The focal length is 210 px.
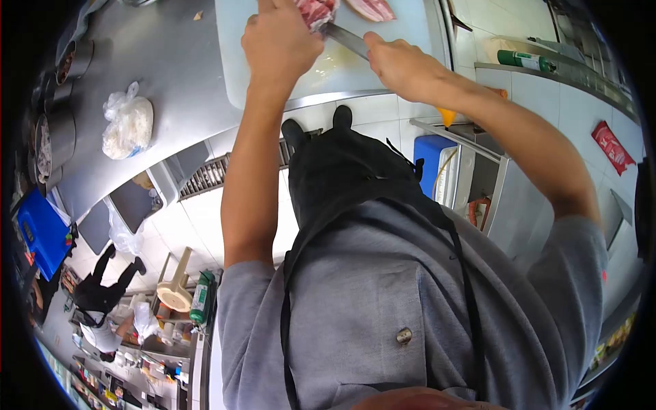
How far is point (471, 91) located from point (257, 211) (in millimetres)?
274

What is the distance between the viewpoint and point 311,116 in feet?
3.68

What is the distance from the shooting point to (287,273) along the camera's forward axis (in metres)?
0.23

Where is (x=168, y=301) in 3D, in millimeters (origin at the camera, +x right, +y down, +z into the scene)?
(-1293, 717, 1157)

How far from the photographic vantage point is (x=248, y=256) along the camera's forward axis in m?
0.25

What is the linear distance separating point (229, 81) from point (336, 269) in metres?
0.33

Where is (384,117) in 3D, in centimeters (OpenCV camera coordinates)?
(33.5, -58.6, 120.8)

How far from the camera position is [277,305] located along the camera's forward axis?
0.20 metres

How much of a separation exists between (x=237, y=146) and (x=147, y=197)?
2.578 ft

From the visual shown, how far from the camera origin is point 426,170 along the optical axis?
4.138 ft

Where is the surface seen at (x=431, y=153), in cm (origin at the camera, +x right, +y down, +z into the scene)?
(63.9, -36.6, 120.3)

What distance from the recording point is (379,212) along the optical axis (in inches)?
10.13

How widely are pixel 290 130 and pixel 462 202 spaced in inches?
47.61

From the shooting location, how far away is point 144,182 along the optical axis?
60.4cm

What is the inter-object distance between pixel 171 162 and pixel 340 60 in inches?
31.76

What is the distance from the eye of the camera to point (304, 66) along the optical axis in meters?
0.18

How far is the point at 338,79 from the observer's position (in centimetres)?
31.3
